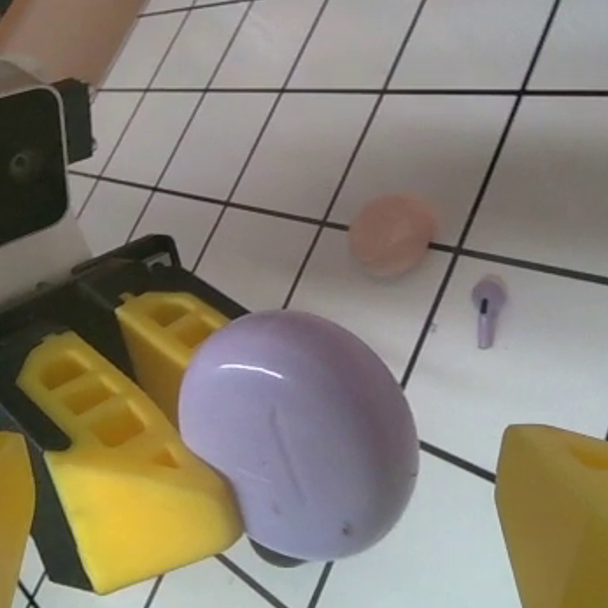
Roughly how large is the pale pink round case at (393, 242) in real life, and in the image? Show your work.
Actual size: about 4.9 cm
Edges: (393, 193), (393, 279)
Size in the image = 279 - 193 = 86 px
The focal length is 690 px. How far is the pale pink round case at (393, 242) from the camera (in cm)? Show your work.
Distance from the camera = focal length * actual size / size in the image = 690 * 4.9 / 86 = 39.3 cm
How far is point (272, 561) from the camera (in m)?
0.342
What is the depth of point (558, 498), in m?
0.076
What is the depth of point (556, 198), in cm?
34.6
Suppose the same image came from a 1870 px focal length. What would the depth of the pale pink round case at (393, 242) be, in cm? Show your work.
Distance from the camera = focal length * actual size / size in the image = 1870 * 4.9 / 86 = 106.5 cm
